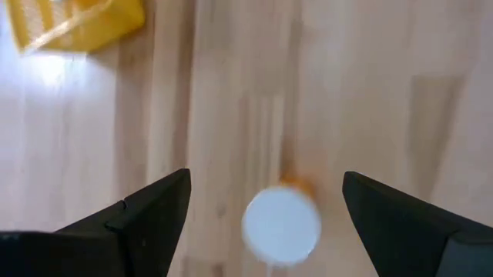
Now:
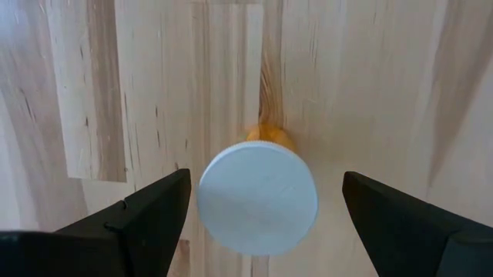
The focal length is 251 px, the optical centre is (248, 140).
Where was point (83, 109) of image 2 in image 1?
[163, 160]
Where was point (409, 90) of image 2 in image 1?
[391, 152]
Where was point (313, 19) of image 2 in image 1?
[317, 104]
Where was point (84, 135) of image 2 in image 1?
[161, 177]
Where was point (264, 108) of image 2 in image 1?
[284, 163]
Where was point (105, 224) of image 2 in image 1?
on the gripper
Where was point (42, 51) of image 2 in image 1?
[143, 123]
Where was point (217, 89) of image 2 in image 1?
[252, 149]
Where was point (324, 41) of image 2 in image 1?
[325, 118]
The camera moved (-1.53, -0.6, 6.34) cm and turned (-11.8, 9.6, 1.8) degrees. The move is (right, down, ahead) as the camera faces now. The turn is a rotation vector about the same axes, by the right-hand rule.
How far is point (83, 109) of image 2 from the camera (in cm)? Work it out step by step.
In image 1: (163, 160)
Lens distortion: small
Corrected for the turn = (163, 160) rotated by (11.8, -9.6, -1.8) degrees = (112, 111)
Shift in x = 112 - 83 = 29 px
Pixels from centre = 112 - 248 = -136 px
Depth = (focal length × move right - pixels from centre × move ahead) / shift = (251 × (-1.53) - (-136) × 6.34) / 29 = (-384.03 - (-862.24)) / 29 = 478.21 / 29 = 16.5 cm
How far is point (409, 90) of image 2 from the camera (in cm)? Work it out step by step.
In image 1: (391, 152)
Lens distortion: small
Corrected for the turn = (391, 152) rotated by (11.8, -9.6, -1.8) degrees = (341, 97)
Shift in x = 341 - 409 = -68 px
Pixels from centre = 341 - 248 = 93 px
Depth = (focal length × move right - pixels from centre × move ahead) / shift = (251 × (-1.53) - 93 × 6.34) / (-68) = (-384.03 - 589.62) / (-68) = -973.65 / (-68) = 14.3 cm
